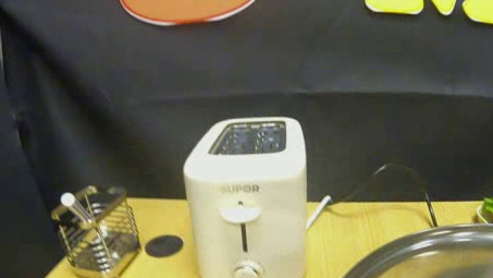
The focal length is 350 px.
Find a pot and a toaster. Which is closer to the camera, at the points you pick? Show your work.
Pot: pixel (489, 268), depth ≈ 22.8 cm
Toaster: pixel (247, 162), depth ≈ 31.4 cm
Compare the depths: 22.8 < 31.4
Closer to the camera: pot
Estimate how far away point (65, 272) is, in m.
0.386
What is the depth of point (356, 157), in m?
0.614
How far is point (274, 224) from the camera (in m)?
0.315
